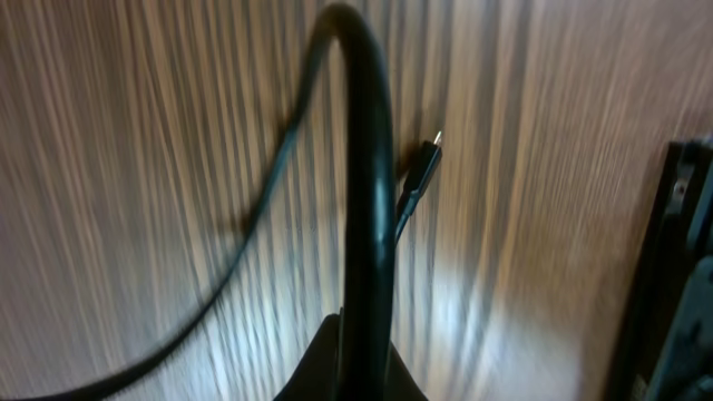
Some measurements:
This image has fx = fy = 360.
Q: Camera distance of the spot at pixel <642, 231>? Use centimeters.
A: 19.1
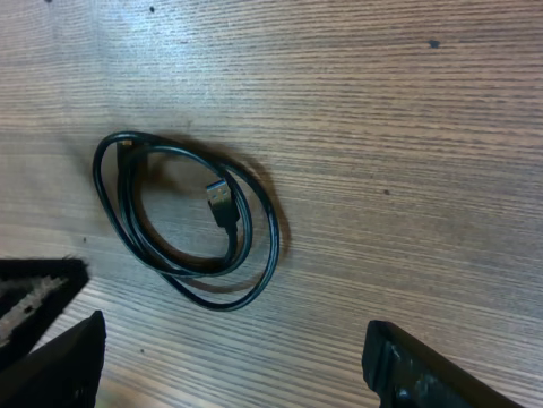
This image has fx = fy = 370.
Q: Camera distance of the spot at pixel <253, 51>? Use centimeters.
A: 20.5
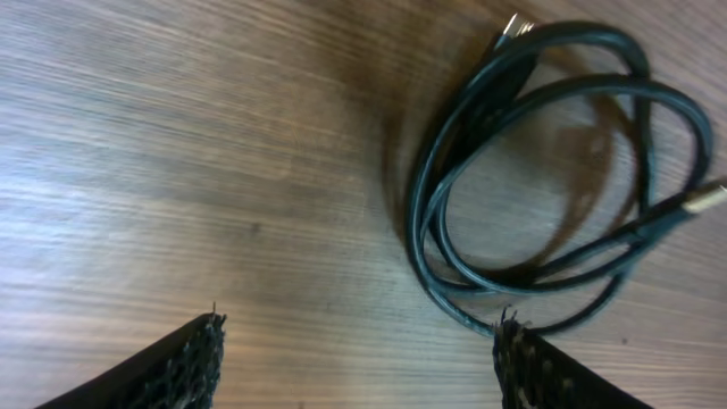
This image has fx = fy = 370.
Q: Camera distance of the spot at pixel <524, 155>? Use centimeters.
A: 13.9
